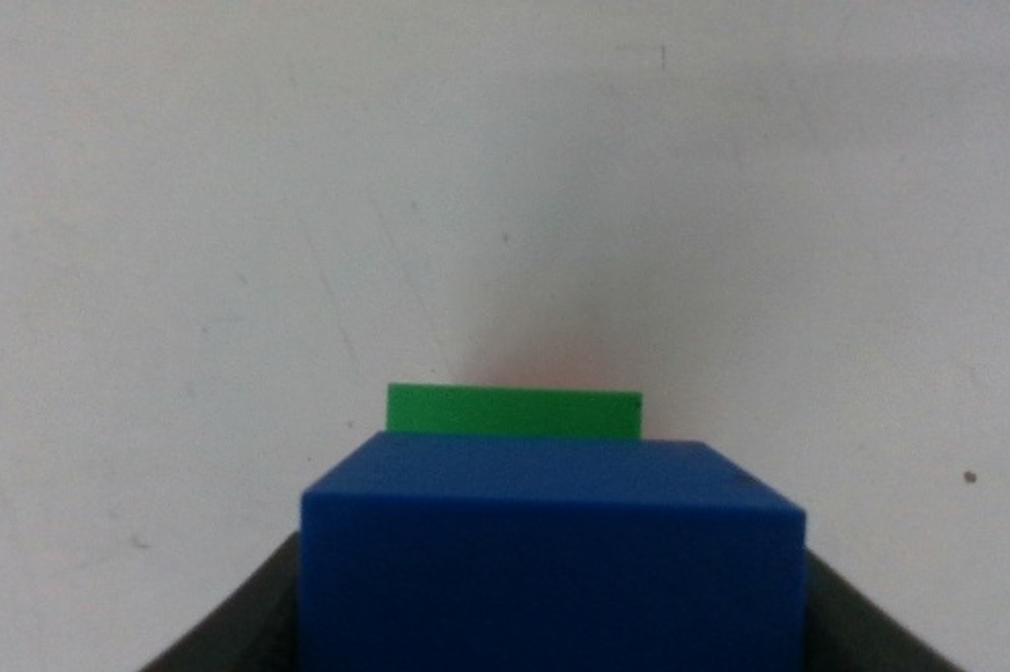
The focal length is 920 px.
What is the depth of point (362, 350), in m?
0.276
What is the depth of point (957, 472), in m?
0.265
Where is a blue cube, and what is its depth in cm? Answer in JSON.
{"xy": [553, 583], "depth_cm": 10.6}
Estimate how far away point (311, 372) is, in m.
0.276
